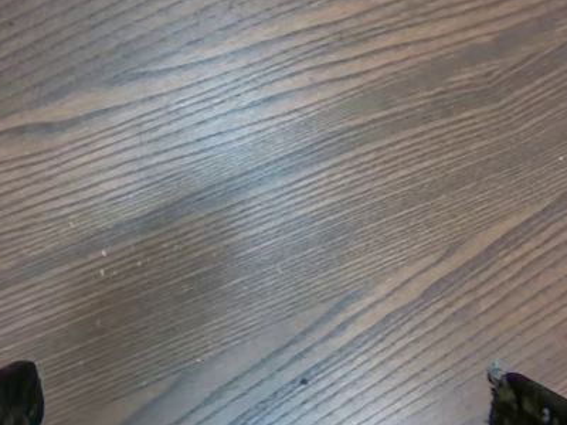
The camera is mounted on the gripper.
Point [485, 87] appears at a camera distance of 11 in.
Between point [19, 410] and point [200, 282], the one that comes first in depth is point [19, 410].
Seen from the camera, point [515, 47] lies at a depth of 12 in.
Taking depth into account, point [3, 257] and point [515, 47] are 13 in apart.
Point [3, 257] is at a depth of 9 in.
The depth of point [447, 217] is 11 in.
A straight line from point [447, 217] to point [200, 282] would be 6 in long.
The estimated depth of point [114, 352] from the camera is 10 in.
